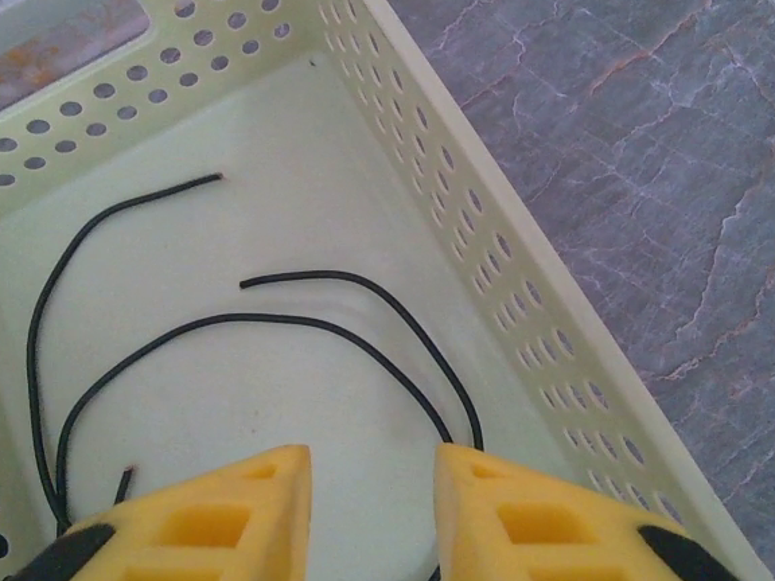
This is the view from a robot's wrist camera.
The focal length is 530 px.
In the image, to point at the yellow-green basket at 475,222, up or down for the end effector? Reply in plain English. In the gripper's camera frame, the direction toward the yellow-green basket at 475,222 is up.
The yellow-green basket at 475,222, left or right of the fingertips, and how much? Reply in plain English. Measured sideways from the fingers, the position of the yellow-green basket at 475,222 is 1.2 in right.
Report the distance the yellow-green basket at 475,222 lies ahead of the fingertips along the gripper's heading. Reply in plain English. To be level with the yellow-green basket at 475,222, the gripper must still advance 3.0 in.
